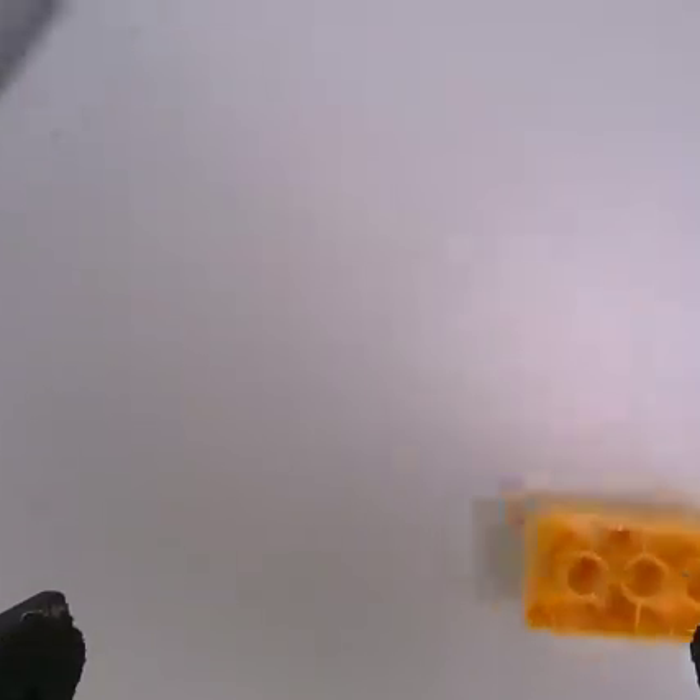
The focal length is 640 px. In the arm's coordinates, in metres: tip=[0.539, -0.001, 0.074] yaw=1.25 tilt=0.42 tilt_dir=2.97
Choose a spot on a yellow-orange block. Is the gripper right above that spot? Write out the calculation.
Yellow-orange block: at (613, 569)
Where the gripper would land: (405, 502)
Gap right in the image ≈ 0.056 m
Gap up in the image ≈ -0.014 m
Image right, in the arm's axes = (cos(yaw), sin(yaw)) = (cos(1.25), sin(1.25)) = (0.315, 0.949)
Image up, in the arm's axes = (-sin(yaw), cos(yaw)) = (-0.949, 0.315)
Move = gap right × image right + gap up × image up = 0.056 × (0.315, 0.949) + (-0.014) × (-0.949, 0.315) = (0.031, 0.049) m
New position = tip + move = (0.539, -0.001) + (0.031, 0.049) = (0.570, 0.048) m
Length of the move = √(0.031² + 0.049²) = 0.058 m
Lined up (within 0.02 m)? 0.058 ≥ 0.02, so no
